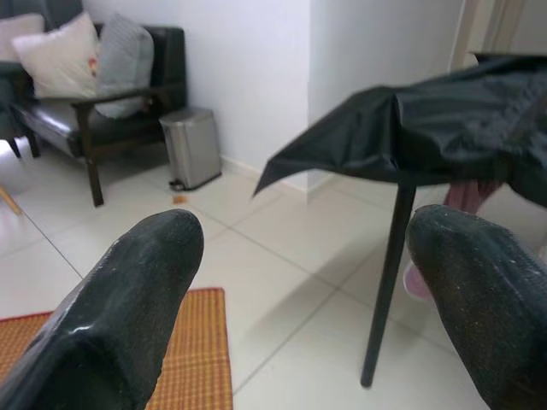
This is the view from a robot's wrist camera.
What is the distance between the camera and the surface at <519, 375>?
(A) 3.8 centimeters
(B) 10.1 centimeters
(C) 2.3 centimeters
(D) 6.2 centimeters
D
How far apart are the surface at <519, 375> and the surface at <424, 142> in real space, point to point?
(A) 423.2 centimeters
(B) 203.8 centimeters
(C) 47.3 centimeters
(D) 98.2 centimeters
C
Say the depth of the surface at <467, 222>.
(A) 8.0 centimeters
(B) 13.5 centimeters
A
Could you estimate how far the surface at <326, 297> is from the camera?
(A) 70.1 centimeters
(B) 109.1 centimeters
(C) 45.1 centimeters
B
